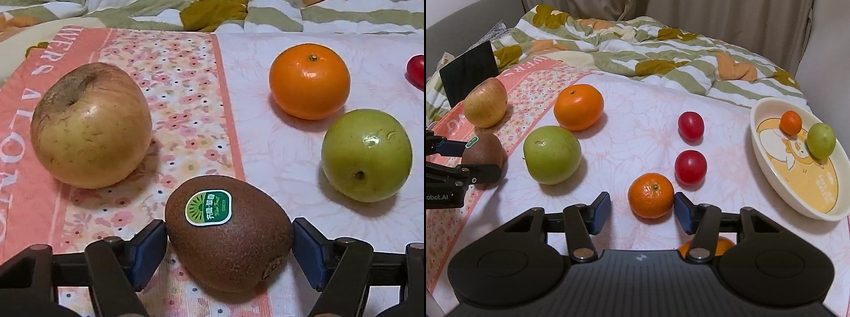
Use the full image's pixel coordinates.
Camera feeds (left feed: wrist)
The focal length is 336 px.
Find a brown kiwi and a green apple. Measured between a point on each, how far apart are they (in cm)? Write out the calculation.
Brown kiwi: pixel (229, 239), depth ≈ 13.1 cm
Green apple: pixel (366, 155), depth ≈ 16.5 cm
Difference in the image plane ≈ 7.9 cm
Depth difference = 16.5 − 13.1 = 3.4 cm
Straight-line distance = √(difference in the image plane² + depth difference²) = √(7.9² + 3.4²) = 8.6 cm
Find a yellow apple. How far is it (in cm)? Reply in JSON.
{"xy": [91, 126], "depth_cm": 15.7}
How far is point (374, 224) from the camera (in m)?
0.18
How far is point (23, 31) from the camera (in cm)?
60.7
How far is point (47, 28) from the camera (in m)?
0.61
